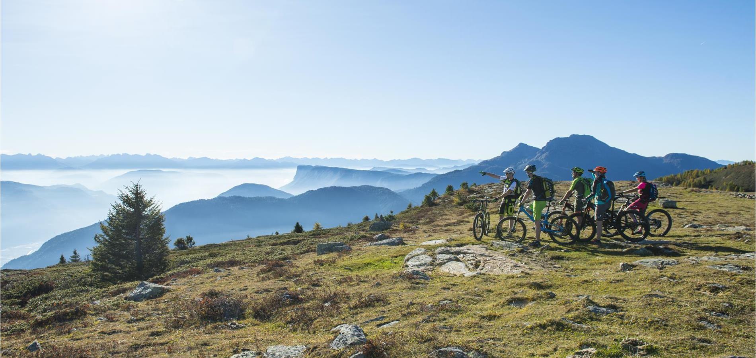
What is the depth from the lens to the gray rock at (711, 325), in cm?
559.8
